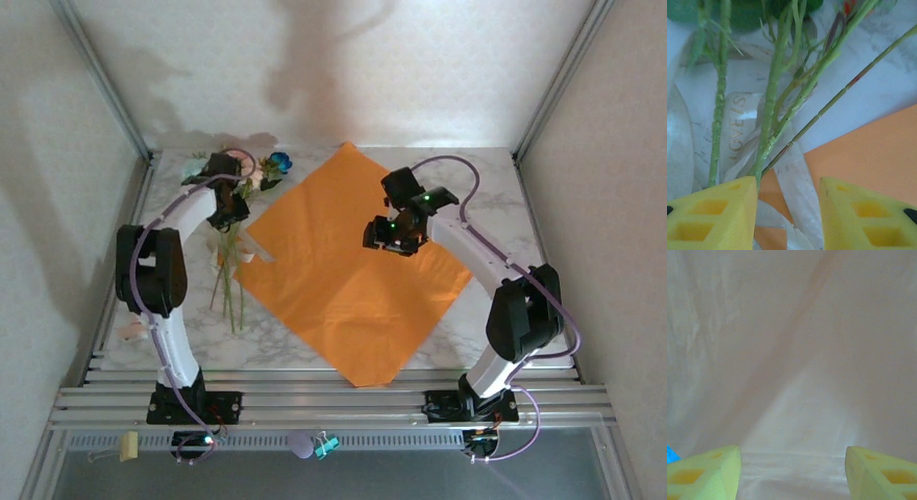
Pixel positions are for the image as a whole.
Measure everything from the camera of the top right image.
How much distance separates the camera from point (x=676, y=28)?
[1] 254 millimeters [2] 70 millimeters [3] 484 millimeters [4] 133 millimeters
4
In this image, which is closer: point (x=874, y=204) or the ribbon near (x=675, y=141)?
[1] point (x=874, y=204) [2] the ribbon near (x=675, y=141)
1
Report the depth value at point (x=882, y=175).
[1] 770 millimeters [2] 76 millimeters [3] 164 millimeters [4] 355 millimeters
3
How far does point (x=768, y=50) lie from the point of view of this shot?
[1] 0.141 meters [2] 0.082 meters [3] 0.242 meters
1
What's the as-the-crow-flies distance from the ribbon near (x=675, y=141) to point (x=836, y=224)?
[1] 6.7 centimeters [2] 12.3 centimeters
2
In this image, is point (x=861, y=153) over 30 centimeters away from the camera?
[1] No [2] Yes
1
